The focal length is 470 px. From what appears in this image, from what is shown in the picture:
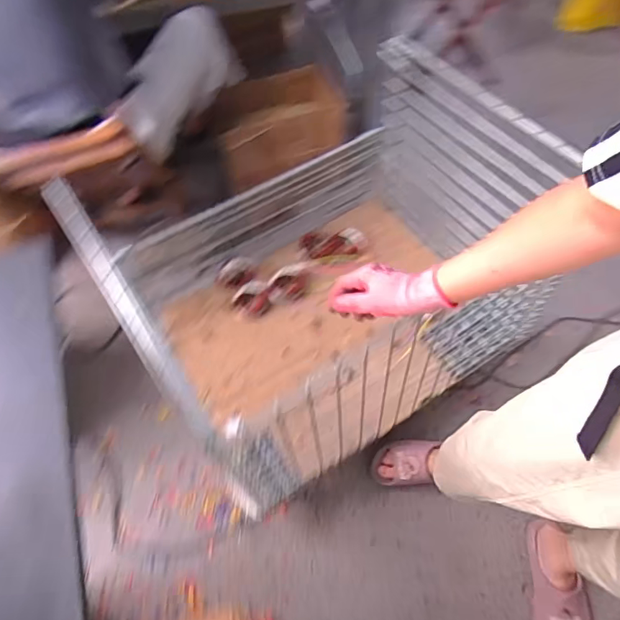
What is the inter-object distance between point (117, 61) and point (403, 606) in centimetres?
145.0

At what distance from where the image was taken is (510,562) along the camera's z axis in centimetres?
103.9

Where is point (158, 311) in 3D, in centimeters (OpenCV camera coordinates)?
(-39.2, 0.4, 122.8)

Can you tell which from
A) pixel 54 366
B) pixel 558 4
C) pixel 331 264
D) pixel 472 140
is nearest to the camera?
pixel 54 366

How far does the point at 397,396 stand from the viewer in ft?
3.52

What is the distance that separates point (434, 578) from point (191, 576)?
53.5 centimetres

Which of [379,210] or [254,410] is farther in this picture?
[379,210]

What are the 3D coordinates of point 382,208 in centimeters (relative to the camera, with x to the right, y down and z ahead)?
(21.0, -29.4, 137.1)

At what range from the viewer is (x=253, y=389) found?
1128 millimetres

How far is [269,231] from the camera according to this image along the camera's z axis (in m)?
1.27

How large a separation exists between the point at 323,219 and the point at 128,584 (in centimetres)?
101.3

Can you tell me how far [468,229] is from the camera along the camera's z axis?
1.14 metres

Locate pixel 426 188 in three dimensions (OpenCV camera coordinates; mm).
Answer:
(288, -300, 1170)

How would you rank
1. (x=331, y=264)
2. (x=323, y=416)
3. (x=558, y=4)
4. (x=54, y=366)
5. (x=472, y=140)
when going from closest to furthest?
(x=54, y=366) < (x=472, y=140) < (x=323, y=416) < (x=331, y=264) < (x=558, y=4)

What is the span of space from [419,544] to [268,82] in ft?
4.33

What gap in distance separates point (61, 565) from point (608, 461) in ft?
1.77

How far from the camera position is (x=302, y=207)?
1.28 meters

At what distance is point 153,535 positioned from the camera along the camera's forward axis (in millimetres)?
1109

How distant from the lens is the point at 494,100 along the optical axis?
88.2 centimetres

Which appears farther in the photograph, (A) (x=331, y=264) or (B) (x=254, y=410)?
(A) (x=331, y=264)

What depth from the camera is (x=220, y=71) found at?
1.34 metres

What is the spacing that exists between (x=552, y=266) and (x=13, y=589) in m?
0.53
